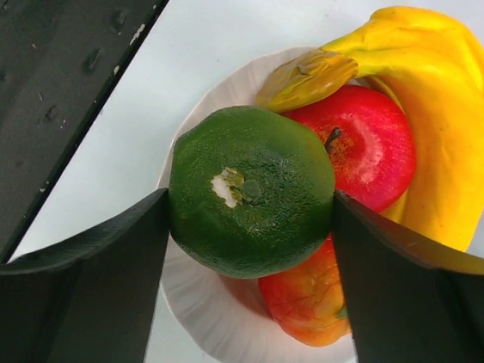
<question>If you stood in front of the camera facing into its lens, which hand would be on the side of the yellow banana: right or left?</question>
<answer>Left.</answer>
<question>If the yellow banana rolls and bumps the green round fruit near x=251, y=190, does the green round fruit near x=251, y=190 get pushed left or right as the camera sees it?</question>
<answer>Left.</answer>
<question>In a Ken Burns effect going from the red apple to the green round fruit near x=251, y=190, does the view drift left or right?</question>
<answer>Left.</answer>
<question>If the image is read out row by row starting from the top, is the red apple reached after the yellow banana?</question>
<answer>Yes.</answer>
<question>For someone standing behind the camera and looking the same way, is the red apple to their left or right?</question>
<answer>Right.</answer>
